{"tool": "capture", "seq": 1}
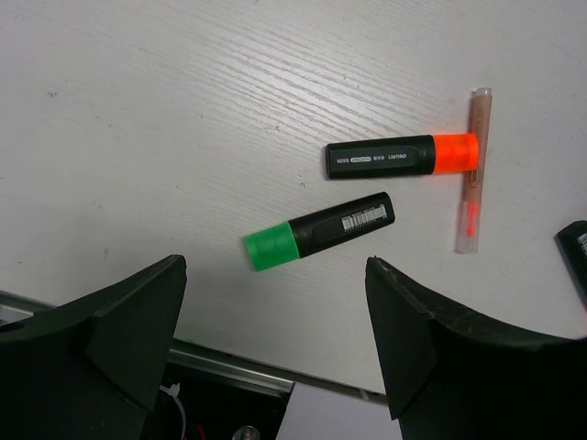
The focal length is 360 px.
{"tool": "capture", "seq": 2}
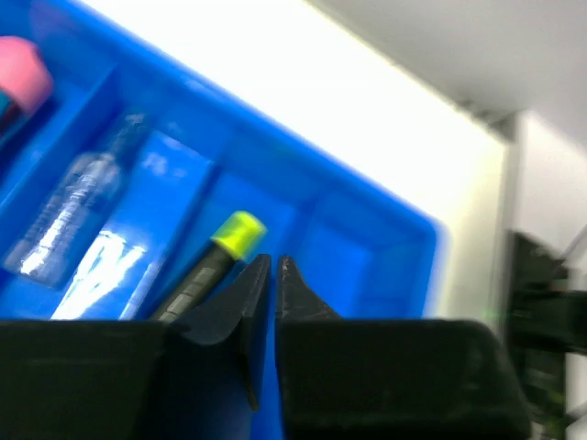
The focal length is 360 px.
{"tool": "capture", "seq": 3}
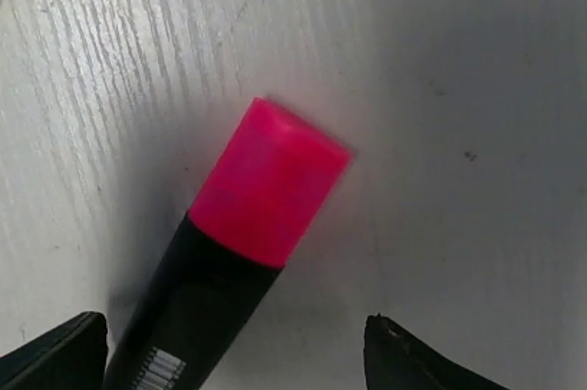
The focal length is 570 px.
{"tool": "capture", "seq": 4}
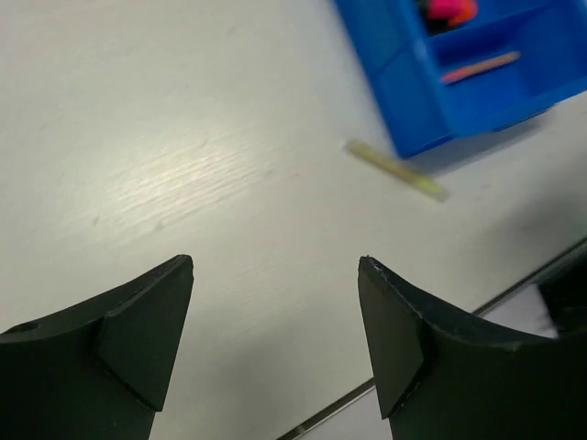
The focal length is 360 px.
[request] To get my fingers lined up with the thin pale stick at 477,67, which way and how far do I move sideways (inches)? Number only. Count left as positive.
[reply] -8.1
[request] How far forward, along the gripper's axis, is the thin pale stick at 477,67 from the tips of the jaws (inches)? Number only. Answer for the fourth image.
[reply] 11.3
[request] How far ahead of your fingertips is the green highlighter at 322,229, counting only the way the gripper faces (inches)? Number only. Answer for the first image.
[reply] 2.7
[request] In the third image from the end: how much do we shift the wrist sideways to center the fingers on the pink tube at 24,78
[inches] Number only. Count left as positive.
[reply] 6.4
